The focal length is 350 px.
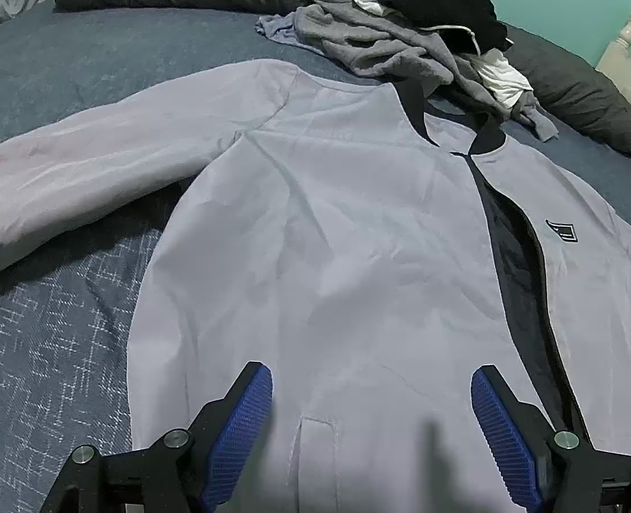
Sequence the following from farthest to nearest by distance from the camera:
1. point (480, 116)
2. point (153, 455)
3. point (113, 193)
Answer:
point (480, 116) > point (113, 193) > point (153, 455)

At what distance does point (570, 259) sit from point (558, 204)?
0.11m

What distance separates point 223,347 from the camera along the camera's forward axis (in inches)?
5.92

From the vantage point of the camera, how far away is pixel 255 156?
8.53 inches

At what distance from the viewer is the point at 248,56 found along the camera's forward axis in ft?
1.46

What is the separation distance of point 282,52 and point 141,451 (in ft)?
1.83

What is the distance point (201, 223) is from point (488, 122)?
1.394 feet

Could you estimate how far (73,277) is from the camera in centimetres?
16.6

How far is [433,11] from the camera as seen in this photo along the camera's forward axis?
0.48m

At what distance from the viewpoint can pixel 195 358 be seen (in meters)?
0.14

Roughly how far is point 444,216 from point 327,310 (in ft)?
0.45

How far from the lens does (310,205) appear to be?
228 millimetres

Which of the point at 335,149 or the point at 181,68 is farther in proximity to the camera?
the point at 181,68

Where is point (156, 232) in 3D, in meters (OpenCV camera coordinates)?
(-0.099, -0.015, 0.201)

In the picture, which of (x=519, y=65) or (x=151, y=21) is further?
(x=519, y=65)

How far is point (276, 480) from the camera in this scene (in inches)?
4.95

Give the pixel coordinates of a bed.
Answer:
(55,73)

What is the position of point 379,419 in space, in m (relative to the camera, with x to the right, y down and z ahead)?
(0.029, 0.078, 0.154)
